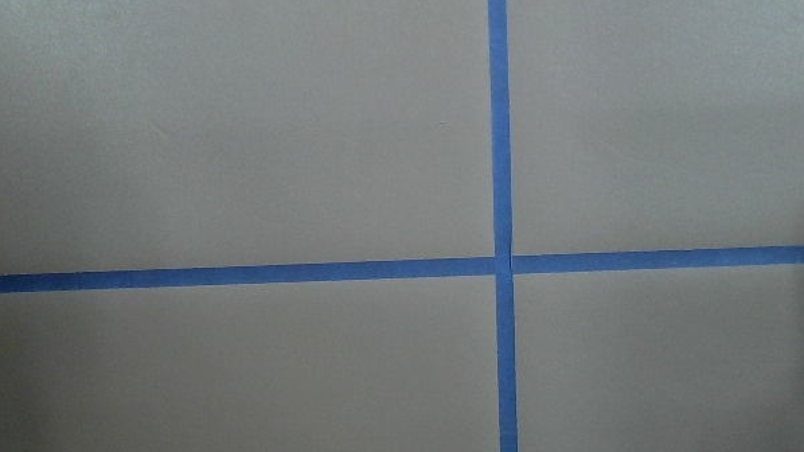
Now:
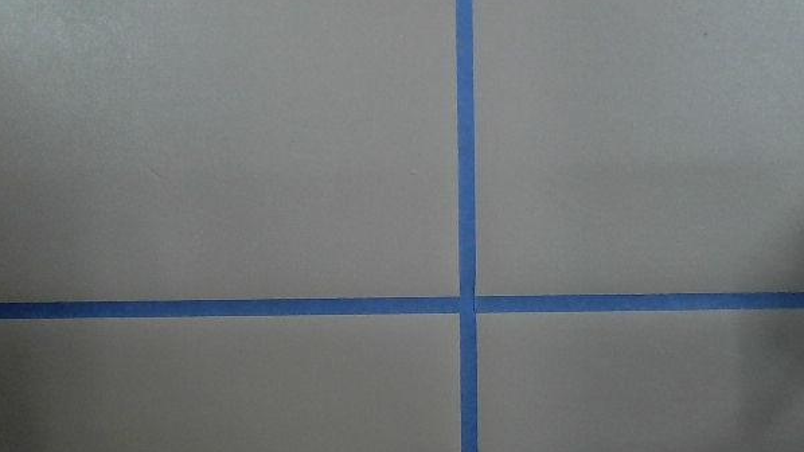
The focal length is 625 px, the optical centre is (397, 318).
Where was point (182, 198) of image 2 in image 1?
[191, 156]
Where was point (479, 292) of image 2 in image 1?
[516, 251]
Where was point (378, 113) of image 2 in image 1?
[402, 58]
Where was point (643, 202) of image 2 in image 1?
[692, 149]
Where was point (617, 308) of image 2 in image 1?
[665, 265]
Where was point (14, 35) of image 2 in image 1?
out of view
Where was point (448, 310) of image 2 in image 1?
[483, 271]
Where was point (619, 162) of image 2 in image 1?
[665, 106]
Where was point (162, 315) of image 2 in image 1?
[174, 284]
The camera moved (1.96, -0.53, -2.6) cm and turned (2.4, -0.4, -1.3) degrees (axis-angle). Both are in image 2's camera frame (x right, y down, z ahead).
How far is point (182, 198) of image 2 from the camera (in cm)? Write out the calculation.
Same point in image 1: (191, 156)
Lens distortion: small
Corrected for the turn = (191, 156) rotated by (-2.4, 0.4, 1.3) degrees = (201, 179)
Disparity in x = 201 − 182 = 19 px
Pixels from centre = 201 − 397 = -196 px
Depth = (focal length × move right − pixels from centre × move ahead) ÷ disparity = (625 × 1.96 − (-196) × (-2.6)) ÷ 19 = (1225 − 509.6) ÷ 19 = 715.4 ÷ 19 = 37.7 cm
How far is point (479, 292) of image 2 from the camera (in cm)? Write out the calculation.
Same point in image 1: (516, 251)
Lens distortion: small
Corrected for the turn = (516, 251) rotated by (-2.4, 0.4, 1.3) degrees = (521, 280)
Disparity in x = 521 − 479 = 42 px
Pixels from centre = 521 − 397 = 124 px
Depth = (focal length × move right − pixels from centre × move ahead) ÷ disparity = (625 × 1.96 − 124 × (-2.6)) ÷ 42 = (1225 − (-322.4)) ÷ 42 = 1547.4 ÷ 42 = 36.8 cm
